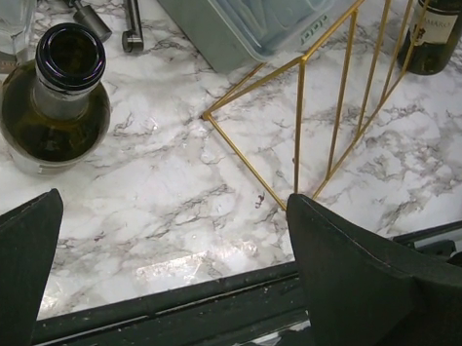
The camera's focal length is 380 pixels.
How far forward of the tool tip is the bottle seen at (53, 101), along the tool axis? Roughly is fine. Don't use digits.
five centimetres
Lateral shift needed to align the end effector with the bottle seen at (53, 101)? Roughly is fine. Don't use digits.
six centimetres to the left
